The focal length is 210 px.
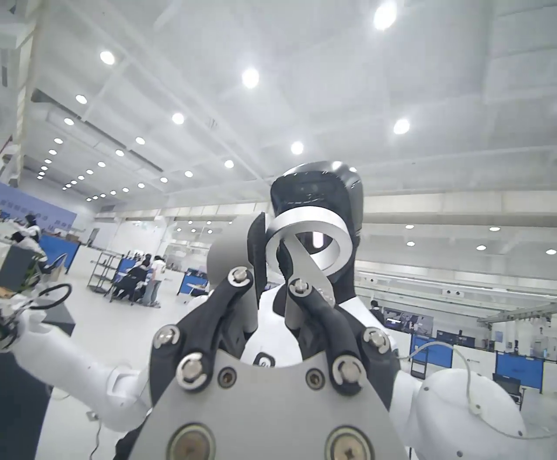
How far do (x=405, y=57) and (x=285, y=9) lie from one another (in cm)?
177.5

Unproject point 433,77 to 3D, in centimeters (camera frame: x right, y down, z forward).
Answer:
(239.2, -229.1, 283.7)

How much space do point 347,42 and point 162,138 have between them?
4727mm

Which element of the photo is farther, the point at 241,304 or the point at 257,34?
the point at 257,34

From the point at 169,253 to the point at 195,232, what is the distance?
3.729 feet

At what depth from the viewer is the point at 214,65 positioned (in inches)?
133.90

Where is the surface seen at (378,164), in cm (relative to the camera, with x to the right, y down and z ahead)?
(234.7, -149.0, 448.6)

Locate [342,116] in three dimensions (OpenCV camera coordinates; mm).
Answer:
(1300, -2118, 3733)

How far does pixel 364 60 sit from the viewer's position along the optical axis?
287.6 cm

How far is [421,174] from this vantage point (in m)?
4.48

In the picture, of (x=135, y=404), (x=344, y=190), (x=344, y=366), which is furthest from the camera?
(x=135, y=404)

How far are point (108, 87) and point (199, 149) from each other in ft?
7.39

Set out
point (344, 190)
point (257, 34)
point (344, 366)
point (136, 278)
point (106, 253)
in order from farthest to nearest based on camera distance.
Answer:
point (106, 253), point (136, 278), point (257, 34), point (344, 190), point (344, 366)

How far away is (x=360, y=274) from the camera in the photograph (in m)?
7.12

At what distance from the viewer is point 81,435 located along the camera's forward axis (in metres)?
1.22

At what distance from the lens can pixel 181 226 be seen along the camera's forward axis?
750.6cm

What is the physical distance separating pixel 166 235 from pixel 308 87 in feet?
20.59

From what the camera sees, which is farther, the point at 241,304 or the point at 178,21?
the point at 178,21

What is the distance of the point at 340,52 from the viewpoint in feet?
9.36

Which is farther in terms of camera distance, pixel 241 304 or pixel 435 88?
pixel 435 88

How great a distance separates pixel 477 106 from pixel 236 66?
394.7cm

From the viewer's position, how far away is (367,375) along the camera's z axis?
0.209 ft

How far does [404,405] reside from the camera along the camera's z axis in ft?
0.81
